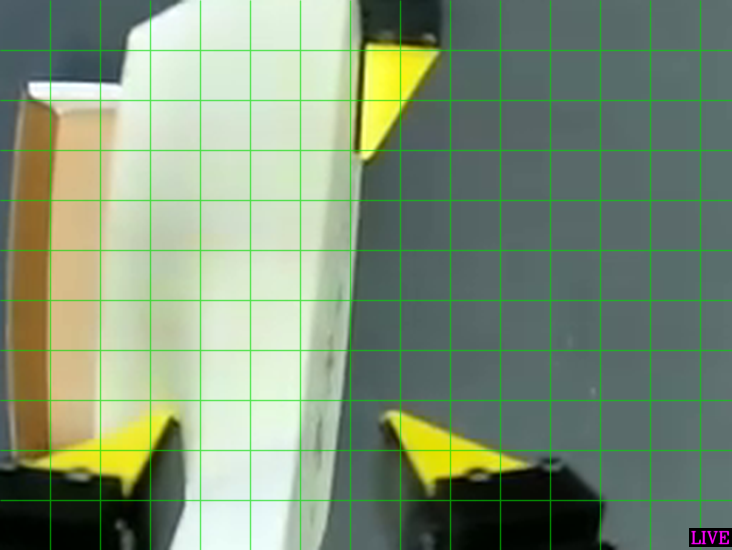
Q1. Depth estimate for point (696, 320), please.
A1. 34.0 centimeters

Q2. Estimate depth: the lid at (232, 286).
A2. 11.9 centimeters

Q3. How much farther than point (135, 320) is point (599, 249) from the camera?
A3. 20.3 centimeters

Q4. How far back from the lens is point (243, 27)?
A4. 11.6 centimeters

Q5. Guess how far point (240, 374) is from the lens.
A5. 12.1 centimeters

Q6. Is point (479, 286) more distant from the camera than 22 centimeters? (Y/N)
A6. Y

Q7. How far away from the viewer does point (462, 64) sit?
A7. 29.3 centimeters

